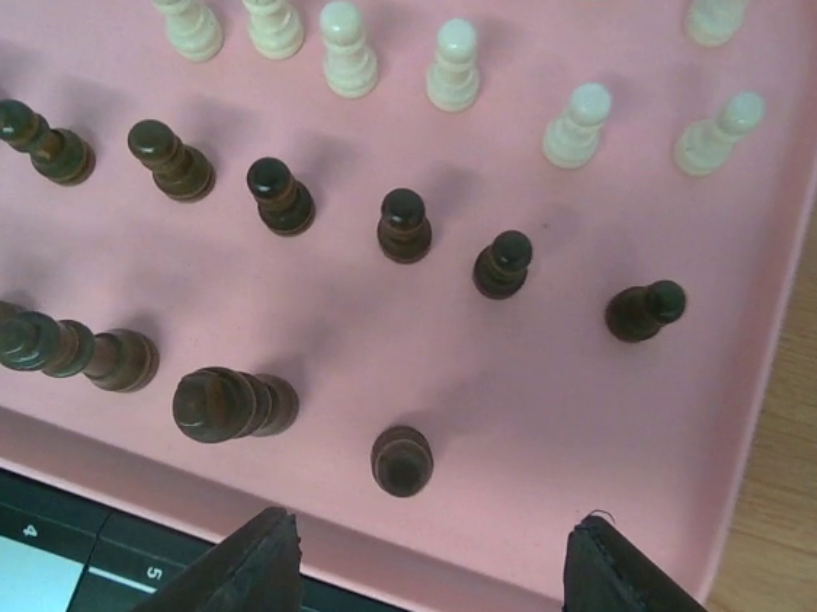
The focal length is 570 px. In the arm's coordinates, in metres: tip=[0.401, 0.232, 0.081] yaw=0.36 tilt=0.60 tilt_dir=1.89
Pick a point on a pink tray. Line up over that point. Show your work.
Pink tray: pixel (551, 420)
Going straight down, the gripper lands at: (432, 499)
Gap right in the picture ≈ 0.034 m
Gap up in the picture ≈ 0.022 m
Picture right, in the arm's axes = (cos(yaw), sin(yaw)) = (cos(0.36), sin(0.36)) = (0.936, 0.352)
Picture up, in the arm's axes = (-sin(yaw), cos(yaw)) = (-0.352, 0.936)
Move = gap right × picture right + gap up × picture up = 0.034 × (0.936, 0.352) + 0.022 × (-0.352, 0.936) = (0.024, 0.033) m
Target = tip + move = (0.401, 0.232) + (0.024, 0.033) = (0.425, 0.265) m
Distance to move = √(0.024² + 0.033²) = 0.041 m
Lined up to begin with (within 0.02 m)? 0.041 ≥ 0.02, so no
